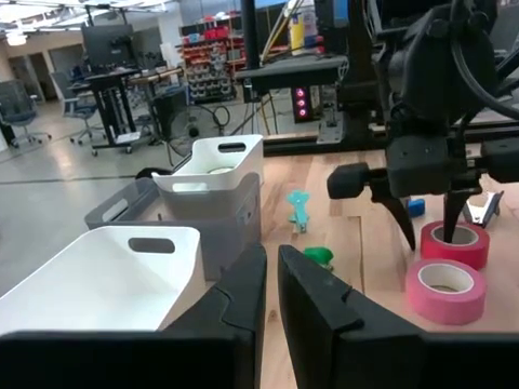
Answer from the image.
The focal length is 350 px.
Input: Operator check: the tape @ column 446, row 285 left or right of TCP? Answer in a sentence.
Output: For the tape @ column 446, row 285, it's right.
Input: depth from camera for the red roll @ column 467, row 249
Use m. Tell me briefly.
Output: About 0.34 m.
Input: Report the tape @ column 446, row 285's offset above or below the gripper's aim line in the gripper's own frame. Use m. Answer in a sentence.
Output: It's 0.13 m down.
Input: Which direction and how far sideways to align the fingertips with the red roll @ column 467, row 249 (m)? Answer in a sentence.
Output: It's 0.21 m to the right.
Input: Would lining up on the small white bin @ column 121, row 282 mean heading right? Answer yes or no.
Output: no
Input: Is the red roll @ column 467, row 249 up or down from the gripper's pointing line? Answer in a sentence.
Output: Move down.
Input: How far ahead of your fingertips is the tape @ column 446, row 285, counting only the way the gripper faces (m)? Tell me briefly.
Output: Approximately 0.18 m.
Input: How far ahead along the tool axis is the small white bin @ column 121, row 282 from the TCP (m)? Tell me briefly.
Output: About 0.27 m along the axis.
